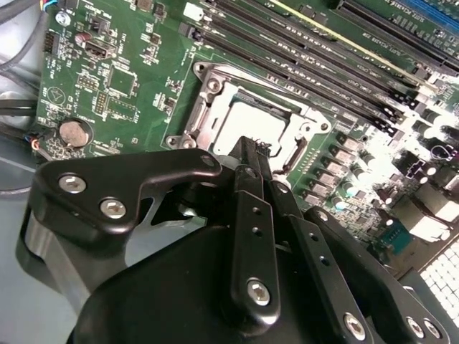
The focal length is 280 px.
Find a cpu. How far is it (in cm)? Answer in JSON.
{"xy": [248, 122], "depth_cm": 19.2}
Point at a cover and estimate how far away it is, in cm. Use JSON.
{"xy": [207, 100], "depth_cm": 19.0}
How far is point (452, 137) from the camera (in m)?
0.199
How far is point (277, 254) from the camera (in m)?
0.089
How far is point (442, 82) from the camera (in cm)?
18.3
